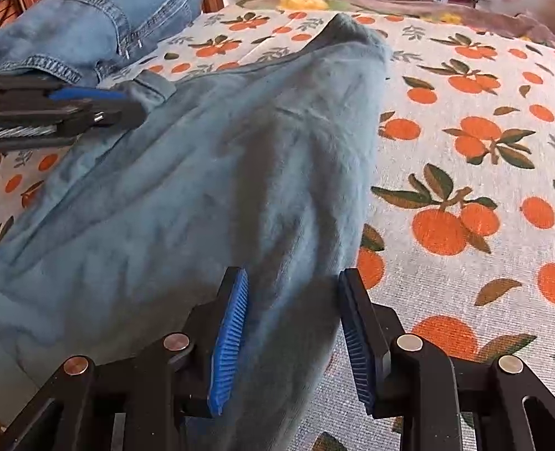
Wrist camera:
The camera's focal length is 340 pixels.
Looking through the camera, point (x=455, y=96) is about 21.4 cm away.
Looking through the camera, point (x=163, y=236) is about 16.4 cm away.
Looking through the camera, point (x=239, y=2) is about 116.7 cm away.
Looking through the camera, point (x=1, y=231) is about 19.9 cm away.
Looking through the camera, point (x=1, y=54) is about 22.4 cm away.
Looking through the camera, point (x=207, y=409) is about 7.1 cm away.
